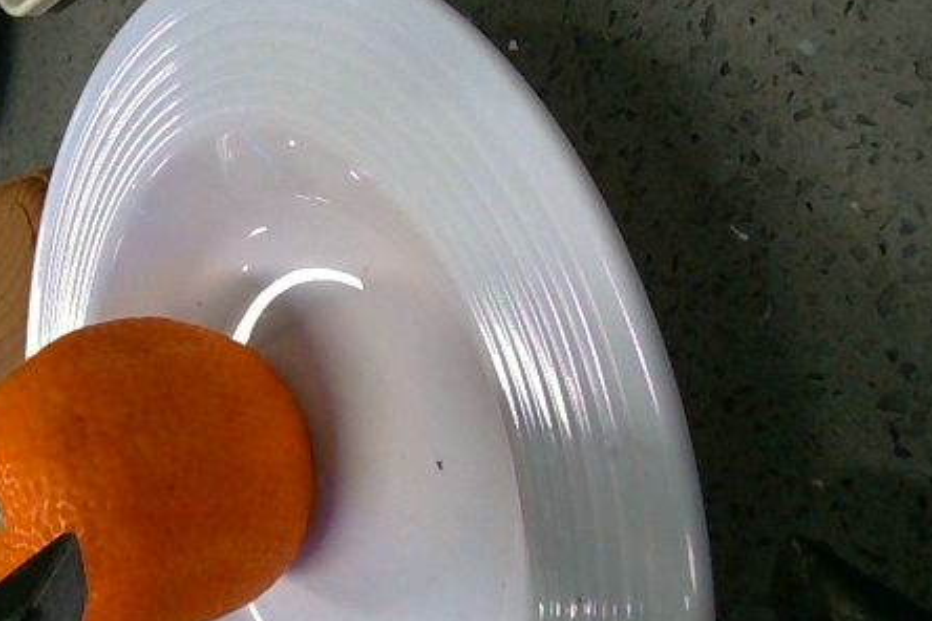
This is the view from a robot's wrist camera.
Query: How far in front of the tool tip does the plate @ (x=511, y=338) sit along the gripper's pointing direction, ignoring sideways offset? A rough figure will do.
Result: Around 26 millimetres.
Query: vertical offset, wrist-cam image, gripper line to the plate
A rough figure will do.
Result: 16 millimetres up.
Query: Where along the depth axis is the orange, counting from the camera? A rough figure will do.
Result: Around 158 millimetres.
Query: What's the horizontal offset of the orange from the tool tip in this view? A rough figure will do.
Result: 46 millimetres to the left.
